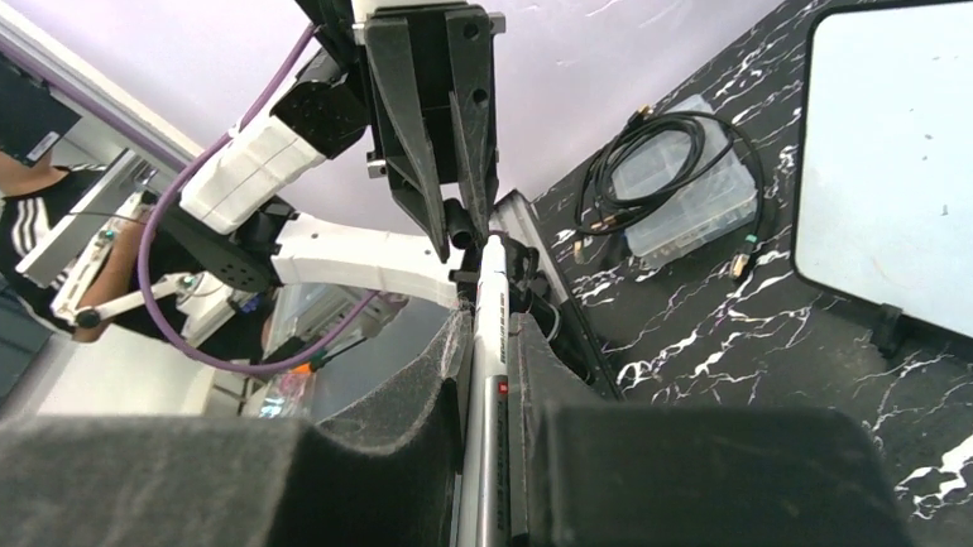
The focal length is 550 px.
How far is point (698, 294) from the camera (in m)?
0.539
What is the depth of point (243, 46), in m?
0.656
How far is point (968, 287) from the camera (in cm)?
34.1
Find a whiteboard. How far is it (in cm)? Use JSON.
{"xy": [926, 204], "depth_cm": 35.0}
